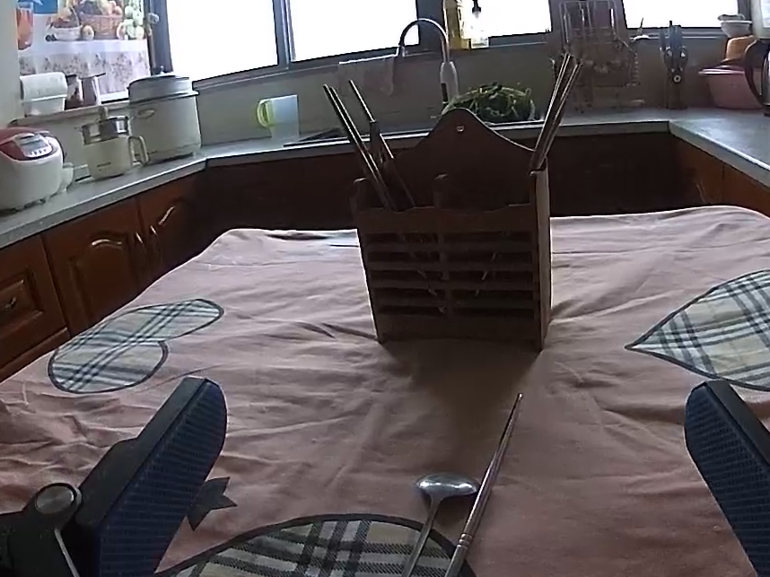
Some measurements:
Give me the range from the camera to the wooden slatted utensil holder at pixel (462, 263). Give it in mm.
Answer:
422 millimeters
What would you say the width of the wooden slatted utensil holder at pixel (462, 263) is in mm?
Answer:
150 millimeters
depth from camera for the metal spoon at pixel (441, 493)
Give it in mm.
Answer:
265 millimeters
